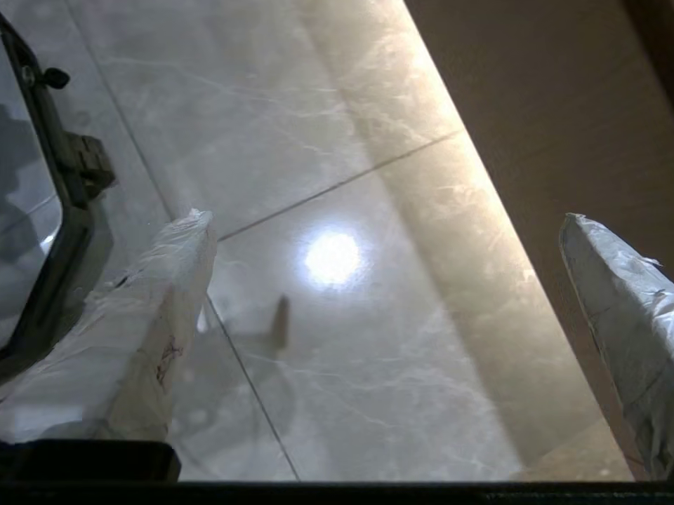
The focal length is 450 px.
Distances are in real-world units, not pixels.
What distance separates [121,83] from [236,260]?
33.8 cm

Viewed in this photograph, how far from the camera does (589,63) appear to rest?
0.35 metres

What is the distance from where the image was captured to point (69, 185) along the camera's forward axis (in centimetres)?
53.3

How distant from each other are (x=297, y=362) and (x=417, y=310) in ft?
0.71

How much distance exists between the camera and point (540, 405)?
77.9 cm

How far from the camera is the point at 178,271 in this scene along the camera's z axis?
0.10m

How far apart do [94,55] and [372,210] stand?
0.51 meters

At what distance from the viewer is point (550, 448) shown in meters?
0.77

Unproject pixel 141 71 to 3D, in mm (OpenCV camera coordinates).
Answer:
(-315, -292, 738)

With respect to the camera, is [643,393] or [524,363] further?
[524,363]

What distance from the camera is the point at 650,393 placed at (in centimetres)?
7.3

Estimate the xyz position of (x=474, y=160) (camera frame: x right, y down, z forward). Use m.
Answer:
(0.242, -0.162, 0.791)

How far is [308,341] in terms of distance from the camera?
73.9 cm

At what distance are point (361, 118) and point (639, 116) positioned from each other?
0.50 m

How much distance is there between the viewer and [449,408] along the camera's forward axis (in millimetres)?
758

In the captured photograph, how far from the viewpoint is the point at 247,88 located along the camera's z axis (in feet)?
2.48

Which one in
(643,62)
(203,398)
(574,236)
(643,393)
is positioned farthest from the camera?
(203,398)

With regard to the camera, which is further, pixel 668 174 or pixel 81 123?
pixel 81 123

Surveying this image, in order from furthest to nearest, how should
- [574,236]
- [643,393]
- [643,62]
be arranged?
[643,62], [574,236], [643,393]

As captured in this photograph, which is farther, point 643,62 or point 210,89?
point 210,89

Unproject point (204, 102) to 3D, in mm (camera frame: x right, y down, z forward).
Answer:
(-216, -244, 746)

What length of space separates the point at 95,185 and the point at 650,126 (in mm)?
666

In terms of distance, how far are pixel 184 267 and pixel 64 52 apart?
0.81 metres
